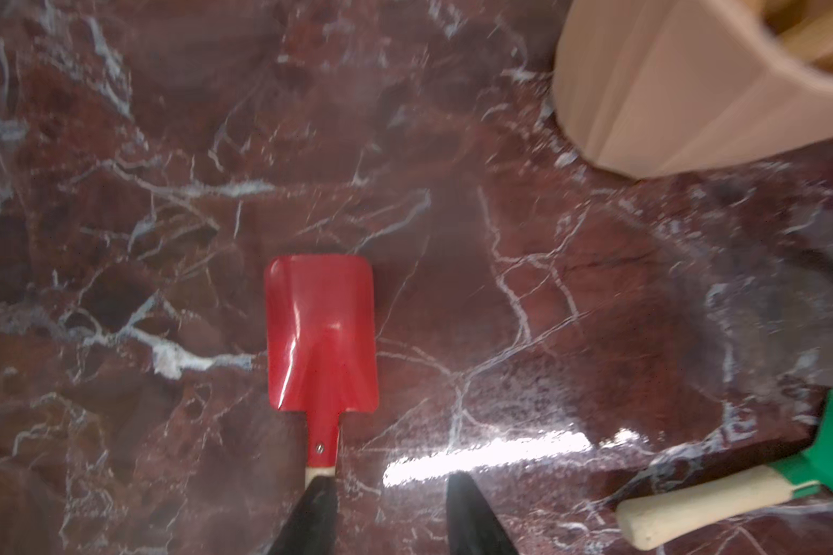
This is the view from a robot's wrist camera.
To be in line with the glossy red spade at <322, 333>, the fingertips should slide 4.0 centimetres left.
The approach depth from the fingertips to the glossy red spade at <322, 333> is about 11.7 centimetres.
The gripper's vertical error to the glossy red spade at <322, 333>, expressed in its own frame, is 3.3 centimetres down.
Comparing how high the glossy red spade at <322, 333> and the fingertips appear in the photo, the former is higher.
